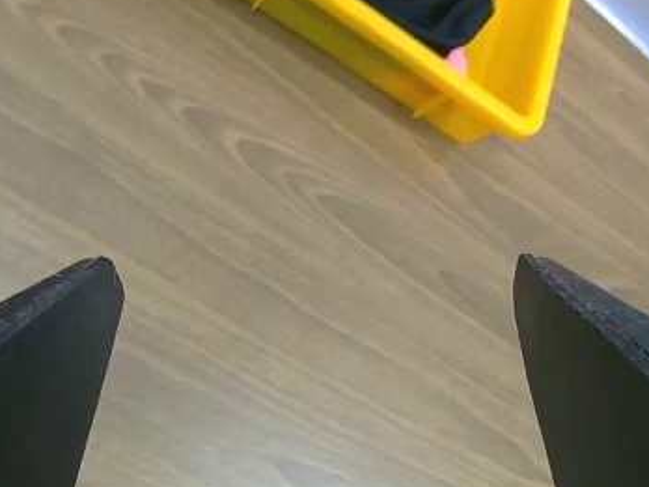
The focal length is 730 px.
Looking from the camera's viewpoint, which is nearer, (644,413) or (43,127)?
(644,413)

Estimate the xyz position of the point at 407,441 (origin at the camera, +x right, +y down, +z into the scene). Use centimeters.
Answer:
(4.8, 11.2, 42.4)

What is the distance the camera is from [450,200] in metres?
0.48

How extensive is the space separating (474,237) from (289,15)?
0.612ft

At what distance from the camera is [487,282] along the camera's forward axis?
0.48 m

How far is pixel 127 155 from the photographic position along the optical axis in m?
0.38

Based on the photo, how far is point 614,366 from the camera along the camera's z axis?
0.324ft

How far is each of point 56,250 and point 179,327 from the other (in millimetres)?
71

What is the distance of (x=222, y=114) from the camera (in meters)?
0.42

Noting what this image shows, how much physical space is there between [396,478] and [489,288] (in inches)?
5.44

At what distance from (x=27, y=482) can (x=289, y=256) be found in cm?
30.5

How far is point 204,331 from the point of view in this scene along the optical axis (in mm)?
382

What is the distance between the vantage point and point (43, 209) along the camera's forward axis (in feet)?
1.18

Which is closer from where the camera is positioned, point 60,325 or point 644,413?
point 644,413

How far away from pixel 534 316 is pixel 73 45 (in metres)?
0.32

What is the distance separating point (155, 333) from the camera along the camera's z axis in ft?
1.21

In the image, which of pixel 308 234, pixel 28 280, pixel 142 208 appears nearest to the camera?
pixel 28 280

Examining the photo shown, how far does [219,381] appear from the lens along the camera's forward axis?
1.247ft

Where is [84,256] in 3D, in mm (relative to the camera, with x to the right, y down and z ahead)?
(-118, 6, 363)

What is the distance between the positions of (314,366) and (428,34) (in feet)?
0.68

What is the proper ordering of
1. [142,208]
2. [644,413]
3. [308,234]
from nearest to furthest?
1. [644,413]
2. [142,208]
3. [308,234]

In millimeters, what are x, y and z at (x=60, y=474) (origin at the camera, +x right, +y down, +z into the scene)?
(-44, 38, 125)

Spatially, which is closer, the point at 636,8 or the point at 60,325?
the point at 60,325
